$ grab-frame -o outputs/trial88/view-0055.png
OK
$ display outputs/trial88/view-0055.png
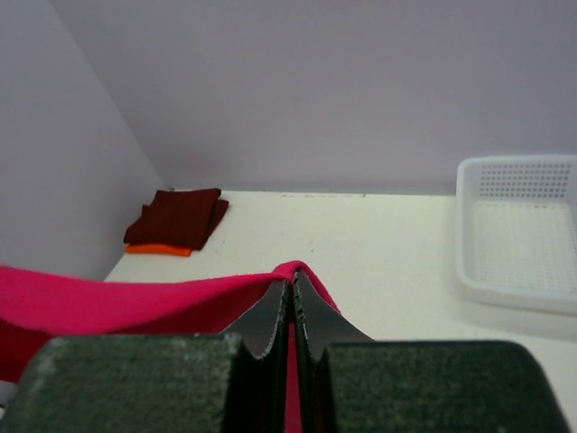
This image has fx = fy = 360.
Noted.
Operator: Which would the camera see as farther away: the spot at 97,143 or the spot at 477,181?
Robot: the spot at 97,143
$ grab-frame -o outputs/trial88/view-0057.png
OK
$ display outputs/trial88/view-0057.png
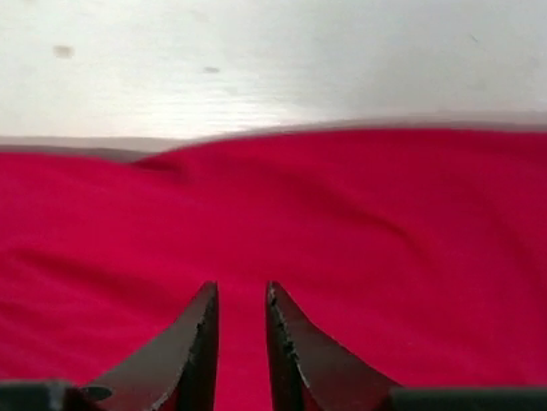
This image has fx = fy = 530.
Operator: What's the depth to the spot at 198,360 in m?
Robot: 0.092 m
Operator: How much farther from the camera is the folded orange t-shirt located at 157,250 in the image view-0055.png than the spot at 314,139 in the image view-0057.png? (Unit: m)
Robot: 0.795 m
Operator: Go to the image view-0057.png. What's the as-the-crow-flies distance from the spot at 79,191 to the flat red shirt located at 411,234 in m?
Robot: 0.151 m
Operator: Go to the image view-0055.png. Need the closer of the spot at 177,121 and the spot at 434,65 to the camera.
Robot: the spot at 434,65
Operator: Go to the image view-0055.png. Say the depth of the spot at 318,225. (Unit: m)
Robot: 0.914 m
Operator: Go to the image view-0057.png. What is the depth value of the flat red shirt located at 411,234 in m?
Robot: 0.199 m
